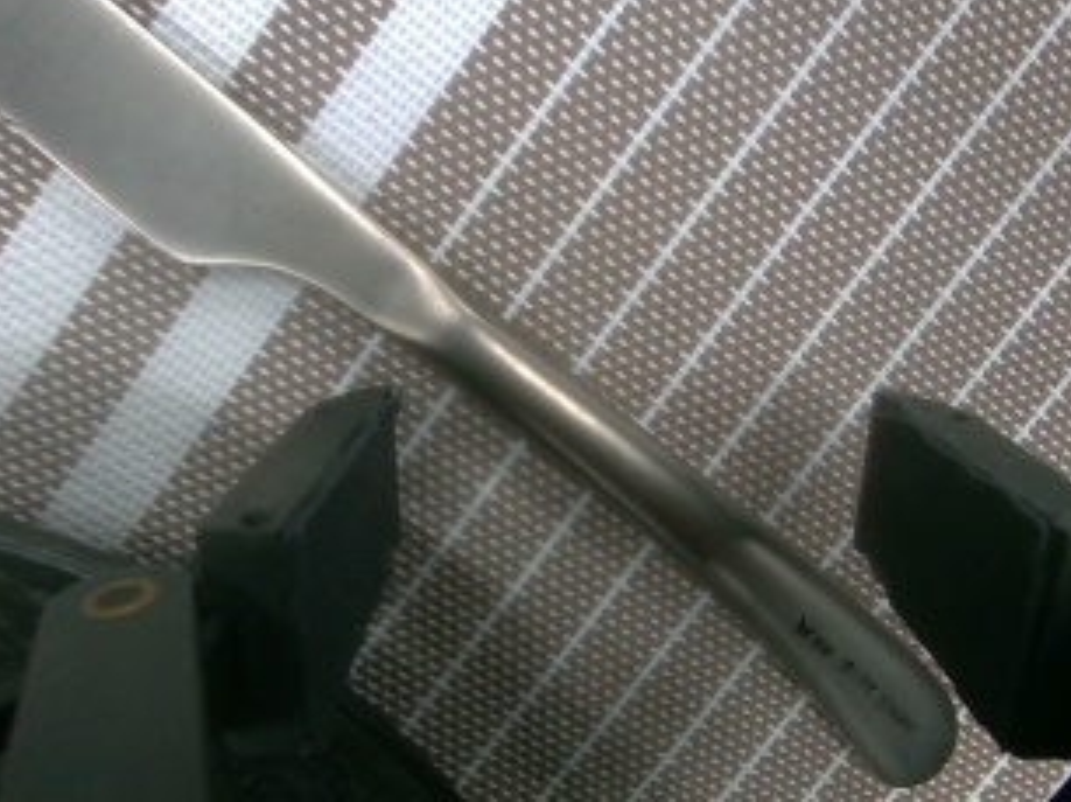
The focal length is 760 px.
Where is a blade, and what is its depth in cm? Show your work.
Location: (201, 180)
Edge pixels: (101, 193), (199, 74)
Size in the image = √((199 − 101)² + (193 − 74)²) = 154 px
Actual size ≈ 2.1 cm
Depth = focal length × actual size / size in the image = 760 × 2.1 / 154 = 10.4 cm
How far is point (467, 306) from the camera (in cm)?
10.8
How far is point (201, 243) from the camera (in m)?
0.10
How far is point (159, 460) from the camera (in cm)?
10.9
